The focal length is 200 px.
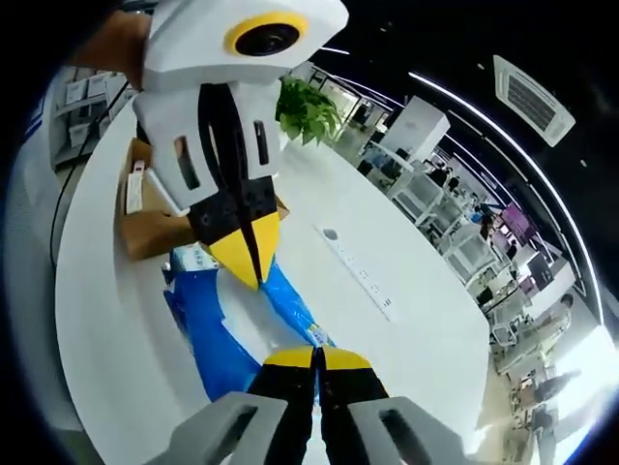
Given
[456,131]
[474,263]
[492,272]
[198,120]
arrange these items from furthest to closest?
1. [456,131]
2. [492,272]
3. [474,263]
4. [198,120]

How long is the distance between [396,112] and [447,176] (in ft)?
13.114

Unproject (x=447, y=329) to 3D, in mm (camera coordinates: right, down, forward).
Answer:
(375, 232, 476)

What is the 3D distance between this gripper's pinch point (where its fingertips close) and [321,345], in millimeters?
12

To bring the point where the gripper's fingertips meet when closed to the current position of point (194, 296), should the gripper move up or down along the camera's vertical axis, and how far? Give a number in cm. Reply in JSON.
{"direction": "up", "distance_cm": 2.8}

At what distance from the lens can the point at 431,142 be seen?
4.299 meters

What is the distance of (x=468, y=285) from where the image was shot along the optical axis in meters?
1.763

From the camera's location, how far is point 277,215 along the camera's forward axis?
0.118m

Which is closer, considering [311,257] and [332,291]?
[332,291]

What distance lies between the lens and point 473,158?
14.714ft

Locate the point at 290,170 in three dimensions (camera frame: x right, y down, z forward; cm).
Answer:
(-9.4, -27.0, 64.9)

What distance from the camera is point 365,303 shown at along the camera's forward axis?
39.6 cm

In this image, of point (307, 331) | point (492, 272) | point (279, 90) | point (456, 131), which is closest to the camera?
point (279, 90)

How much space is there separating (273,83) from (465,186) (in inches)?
275.23

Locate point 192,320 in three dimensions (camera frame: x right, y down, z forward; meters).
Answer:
(-0.072, 0.040, 0.097)

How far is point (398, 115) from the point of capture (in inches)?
175.79

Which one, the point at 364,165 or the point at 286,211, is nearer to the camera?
the point at 286,211

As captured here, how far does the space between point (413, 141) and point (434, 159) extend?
1.576m

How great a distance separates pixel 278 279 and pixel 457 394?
0.538 m

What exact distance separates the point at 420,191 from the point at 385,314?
2.169 metres

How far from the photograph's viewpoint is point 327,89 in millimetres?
5164

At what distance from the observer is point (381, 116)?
195.21 inches

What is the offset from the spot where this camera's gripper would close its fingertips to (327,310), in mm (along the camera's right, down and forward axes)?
(4, 49, 215)

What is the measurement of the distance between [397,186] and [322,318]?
106.91 inches

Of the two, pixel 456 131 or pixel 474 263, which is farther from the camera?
pixel 456 131

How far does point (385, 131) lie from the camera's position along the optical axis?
4.867 meters

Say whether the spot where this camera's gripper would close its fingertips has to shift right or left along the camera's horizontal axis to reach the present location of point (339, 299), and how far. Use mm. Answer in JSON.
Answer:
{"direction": "right", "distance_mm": 29}
